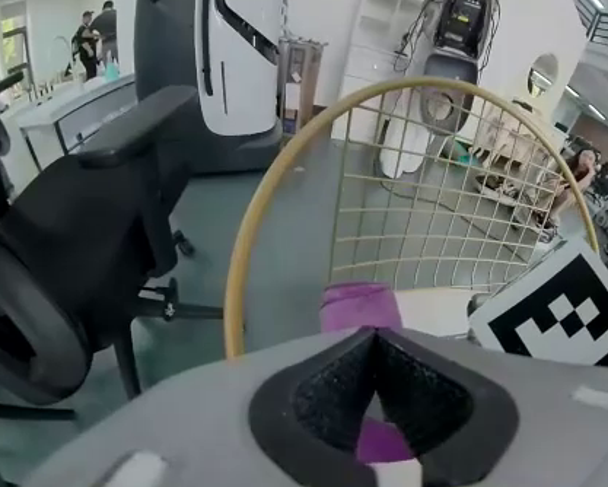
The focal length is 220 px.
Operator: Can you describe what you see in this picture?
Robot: A gripper is in front of a round, gold-rimmed wire rack with something purple by it, in a room with a black office chair, large white and black equipment, and a few people in the background.
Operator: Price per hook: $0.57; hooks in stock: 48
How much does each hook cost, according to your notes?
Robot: $0.57
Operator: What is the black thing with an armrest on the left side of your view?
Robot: An office chair
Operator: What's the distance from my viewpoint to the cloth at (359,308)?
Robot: 6.8 inches.
